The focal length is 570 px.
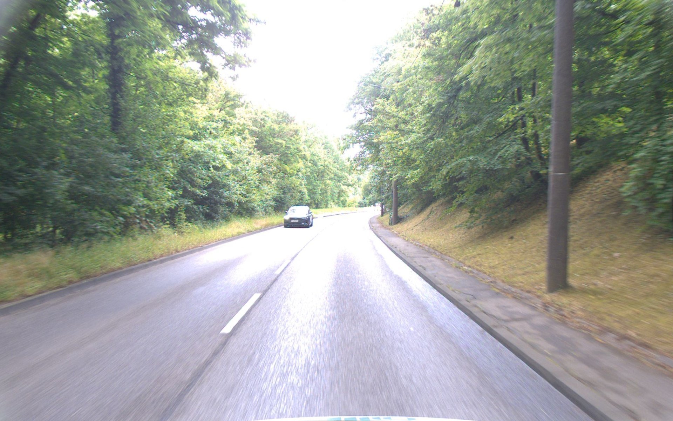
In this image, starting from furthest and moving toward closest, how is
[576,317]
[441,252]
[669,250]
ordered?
1. [441,252]
2. [669,250]
3. [576,317]

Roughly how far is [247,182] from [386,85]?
12.2 meters

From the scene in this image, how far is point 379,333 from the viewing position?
273 inches

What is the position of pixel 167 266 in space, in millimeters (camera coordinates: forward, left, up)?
(14152, 4355, -1425)

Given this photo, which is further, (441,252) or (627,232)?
(441,252)

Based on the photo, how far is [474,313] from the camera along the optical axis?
796 cm

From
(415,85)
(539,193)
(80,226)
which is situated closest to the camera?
(80,226)

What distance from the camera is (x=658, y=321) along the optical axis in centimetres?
630

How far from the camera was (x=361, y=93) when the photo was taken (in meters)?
51.7

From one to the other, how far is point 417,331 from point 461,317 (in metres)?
1.15

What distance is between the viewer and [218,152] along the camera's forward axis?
24.6 metres

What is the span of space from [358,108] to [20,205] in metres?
45.3

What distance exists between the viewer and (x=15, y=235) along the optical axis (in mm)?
12653

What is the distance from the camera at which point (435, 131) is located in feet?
71.3

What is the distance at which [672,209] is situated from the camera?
31.1 ft

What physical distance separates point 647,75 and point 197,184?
20.6m

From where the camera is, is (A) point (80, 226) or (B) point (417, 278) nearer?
(B) point (417, 278)

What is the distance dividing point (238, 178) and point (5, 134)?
21.5m

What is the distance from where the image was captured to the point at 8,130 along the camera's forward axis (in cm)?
1266

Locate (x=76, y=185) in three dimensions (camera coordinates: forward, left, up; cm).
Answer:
(1293, 606, 46)

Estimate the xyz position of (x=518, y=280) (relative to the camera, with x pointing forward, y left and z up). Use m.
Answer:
(10.39, -3.24, -1.28)

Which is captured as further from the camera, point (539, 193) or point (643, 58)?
point (539, 193)

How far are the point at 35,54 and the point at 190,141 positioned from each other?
9753 millimetres
